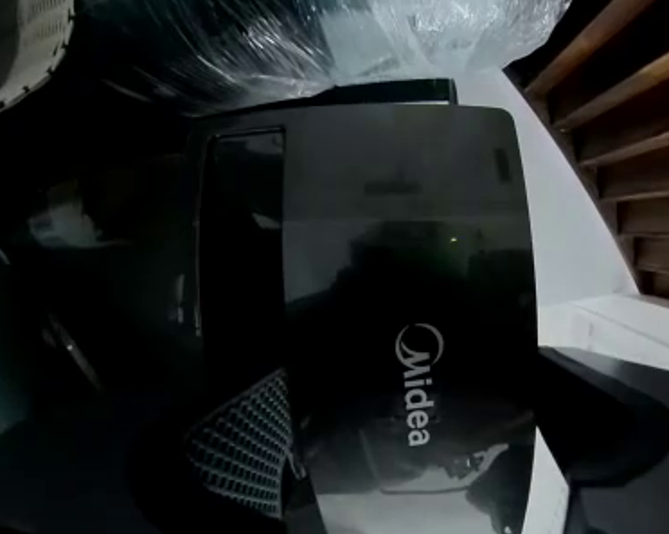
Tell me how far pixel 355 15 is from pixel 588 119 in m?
1.456

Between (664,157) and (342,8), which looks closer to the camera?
(342,8)

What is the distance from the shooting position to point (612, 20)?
0.389 metres

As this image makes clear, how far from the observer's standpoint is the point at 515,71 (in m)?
1.070

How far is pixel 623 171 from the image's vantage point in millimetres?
831

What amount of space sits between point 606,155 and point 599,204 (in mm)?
391

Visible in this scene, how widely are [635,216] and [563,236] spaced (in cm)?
45.8

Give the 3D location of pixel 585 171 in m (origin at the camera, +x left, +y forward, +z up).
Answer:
(-1.430, 1.063, 0.522)

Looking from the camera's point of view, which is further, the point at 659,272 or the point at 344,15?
the point at 659,272

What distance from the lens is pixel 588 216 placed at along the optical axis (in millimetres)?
1140

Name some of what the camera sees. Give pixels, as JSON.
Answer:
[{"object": "detergent drawer", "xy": [387, 302]}]

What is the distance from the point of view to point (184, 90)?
55.1 cm

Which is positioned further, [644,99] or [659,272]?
[659,272]

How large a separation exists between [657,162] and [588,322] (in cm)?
169.7

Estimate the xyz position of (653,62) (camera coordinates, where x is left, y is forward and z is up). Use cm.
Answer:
(-104.1, 33.0, 68.2)

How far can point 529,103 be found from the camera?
3.619 feet

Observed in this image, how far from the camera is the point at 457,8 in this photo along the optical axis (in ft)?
0.798

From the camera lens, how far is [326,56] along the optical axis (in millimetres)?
411
